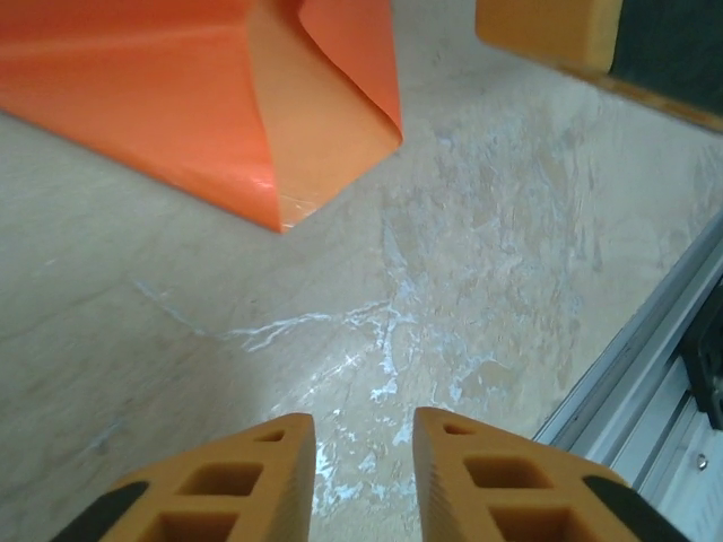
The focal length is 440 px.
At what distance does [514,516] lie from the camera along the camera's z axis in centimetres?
5.9

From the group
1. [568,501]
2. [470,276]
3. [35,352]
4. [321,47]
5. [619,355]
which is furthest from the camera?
[619,355]

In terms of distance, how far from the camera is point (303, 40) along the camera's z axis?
0.429 feet

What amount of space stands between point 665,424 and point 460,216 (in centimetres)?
20.1

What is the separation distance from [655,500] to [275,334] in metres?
0.249

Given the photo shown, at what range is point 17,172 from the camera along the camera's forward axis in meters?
0.093

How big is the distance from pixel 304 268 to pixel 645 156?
24.7 centimetres

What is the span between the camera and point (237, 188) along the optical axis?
115 millimetres

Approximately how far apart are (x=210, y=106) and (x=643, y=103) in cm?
9.6

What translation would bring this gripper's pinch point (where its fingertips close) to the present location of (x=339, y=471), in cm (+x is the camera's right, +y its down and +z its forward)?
(-0.6, 2.7, 3.8)

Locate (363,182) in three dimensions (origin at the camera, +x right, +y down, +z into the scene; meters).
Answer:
(0.002, -0.028, 0.145)

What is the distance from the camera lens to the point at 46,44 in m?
0.093

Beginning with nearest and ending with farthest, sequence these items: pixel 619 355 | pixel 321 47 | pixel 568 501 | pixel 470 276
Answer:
1. pixel 568 501
2. pixel 321 47
3. pixel 470 276
4. pixel 619 355

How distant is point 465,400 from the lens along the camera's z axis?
0.165 m

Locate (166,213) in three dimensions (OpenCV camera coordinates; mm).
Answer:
(-48, -14, 109)

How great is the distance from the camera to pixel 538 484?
65 mm

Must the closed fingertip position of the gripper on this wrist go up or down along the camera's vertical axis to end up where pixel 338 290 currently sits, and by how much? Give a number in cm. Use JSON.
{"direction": "up", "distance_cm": 2.7}

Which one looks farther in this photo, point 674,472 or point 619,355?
point 674,472

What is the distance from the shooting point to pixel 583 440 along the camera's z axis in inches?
8.22

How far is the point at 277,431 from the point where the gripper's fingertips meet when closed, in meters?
0.020

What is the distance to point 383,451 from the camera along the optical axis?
14.2 centimetres

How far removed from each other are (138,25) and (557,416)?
0.211 meters

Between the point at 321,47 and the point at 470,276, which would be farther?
the point at 470,276

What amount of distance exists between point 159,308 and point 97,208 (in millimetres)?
27

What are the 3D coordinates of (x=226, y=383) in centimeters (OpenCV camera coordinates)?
(-3.4, 3.0, 11.5)

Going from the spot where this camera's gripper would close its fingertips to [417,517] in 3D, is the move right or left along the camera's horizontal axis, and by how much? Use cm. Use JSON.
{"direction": "right", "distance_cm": 2.0}

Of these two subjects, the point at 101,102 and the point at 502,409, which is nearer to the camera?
the point at 101,102
